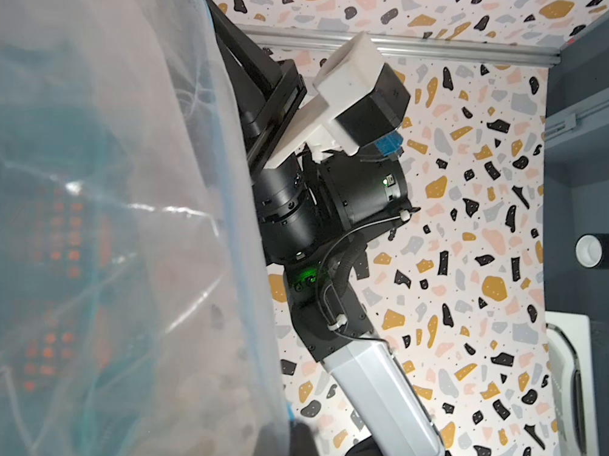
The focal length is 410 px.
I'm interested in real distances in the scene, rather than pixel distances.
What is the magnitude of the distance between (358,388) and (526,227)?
704 mm

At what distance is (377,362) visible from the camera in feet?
1.248

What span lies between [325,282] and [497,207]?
718 millimetres

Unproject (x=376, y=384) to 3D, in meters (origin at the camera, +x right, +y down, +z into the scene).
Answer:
(0.067, 0.137, 0.391)

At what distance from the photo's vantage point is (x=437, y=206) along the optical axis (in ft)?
2.904

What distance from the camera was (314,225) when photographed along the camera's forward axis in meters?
0.316

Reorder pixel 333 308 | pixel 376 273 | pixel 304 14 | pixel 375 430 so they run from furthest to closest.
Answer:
pixel 376 273 → pixel 304 14 → pixel 375 430 → pixel 333 308

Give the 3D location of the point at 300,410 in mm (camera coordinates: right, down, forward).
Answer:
(-9, 322, 784)

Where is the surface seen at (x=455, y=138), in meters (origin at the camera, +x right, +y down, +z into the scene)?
(0.325, -0.182, 0.894)

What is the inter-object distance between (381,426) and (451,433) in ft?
1.749

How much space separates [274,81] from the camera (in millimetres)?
239

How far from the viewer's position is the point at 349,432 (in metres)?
0.779

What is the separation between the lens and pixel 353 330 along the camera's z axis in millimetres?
359

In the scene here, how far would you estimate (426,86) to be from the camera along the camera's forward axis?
0.884 meters

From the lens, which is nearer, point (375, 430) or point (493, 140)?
point (375, 430)

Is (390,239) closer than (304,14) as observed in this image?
No

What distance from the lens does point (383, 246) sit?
2.817ft

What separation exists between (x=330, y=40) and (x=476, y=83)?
0.342 meters

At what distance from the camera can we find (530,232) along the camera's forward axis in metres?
0.923

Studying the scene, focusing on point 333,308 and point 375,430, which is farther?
point 375,430

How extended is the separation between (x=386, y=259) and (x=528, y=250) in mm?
330

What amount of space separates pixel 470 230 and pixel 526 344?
0.257m

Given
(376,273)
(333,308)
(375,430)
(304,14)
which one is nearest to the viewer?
(333,308)
